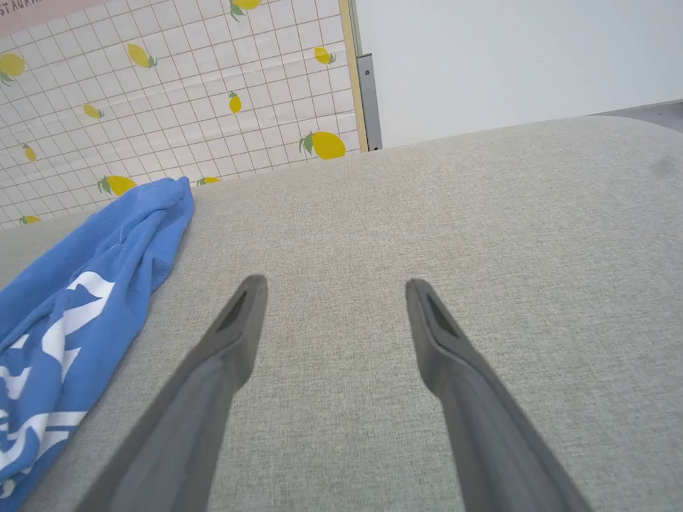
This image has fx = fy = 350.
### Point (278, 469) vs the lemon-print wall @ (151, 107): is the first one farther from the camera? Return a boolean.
false

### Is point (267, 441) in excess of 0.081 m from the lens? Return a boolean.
true

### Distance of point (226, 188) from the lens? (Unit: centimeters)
41.2 cm

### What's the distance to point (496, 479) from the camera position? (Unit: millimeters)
59 mm

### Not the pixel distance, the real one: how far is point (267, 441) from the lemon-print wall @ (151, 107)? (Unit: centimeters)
92.1 cm

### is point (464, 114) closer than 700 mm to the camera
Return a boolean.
false

